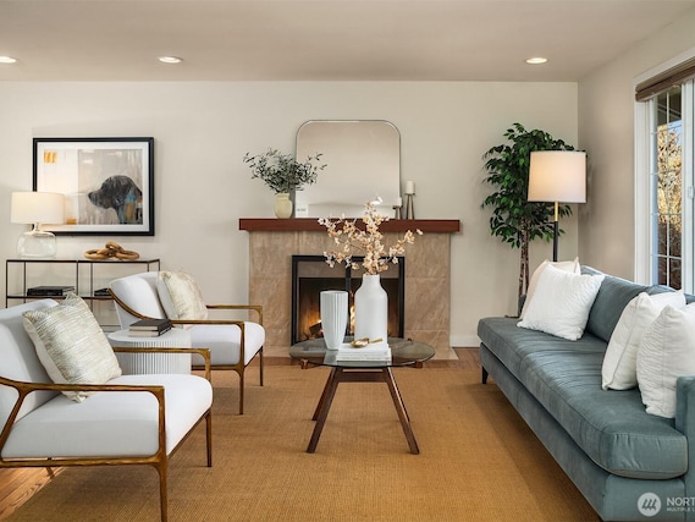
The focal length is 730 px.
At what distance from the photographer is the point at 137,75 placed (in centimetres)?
653

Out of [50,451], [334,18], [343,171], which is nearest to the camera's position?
[50,451]

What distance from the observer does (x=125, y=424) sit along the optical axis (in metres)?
2.70

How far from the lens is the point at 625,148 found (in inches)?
217

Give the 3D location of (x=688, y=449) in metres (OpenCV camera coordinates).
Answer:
(1.16, 0.64, 2.46)

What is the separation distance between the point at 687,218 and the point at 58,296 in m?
5.10

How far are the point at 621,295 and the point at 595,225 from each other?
7.95 feet

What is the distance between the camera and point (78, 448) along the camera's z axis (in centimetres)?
270

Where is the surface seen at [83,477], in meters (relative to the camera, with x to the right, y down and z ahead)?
(-1.18, 0.97, 3.28)

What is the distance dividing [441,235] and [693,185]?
92.2 inches

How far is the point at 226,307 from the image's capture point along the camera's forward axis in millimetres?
5084

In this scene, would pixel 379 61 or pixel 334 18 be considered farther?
pixel 379 61

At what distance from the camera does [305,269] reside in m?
6.63

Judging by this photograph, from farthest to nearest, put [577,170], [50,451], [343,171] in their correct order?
[343,171], [577,170], [50,451]

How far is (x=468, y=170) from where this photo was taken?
6.76 metres

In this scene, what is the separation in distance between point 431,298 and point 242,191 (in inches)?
79.7

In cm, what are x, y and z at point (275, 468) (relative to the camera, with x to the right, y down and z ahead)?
(-34, 97, 342)

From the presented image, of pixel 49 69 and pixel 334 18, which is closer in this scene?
pixel 334 18

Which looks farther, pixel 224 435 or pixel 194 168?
pixel 194 168

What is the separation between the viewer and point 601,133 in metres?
6.07

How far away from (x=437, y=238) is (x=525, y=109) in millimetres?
1488

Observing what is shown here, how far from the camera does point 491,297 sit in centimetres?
679

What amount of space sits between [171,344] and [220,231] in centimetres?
311
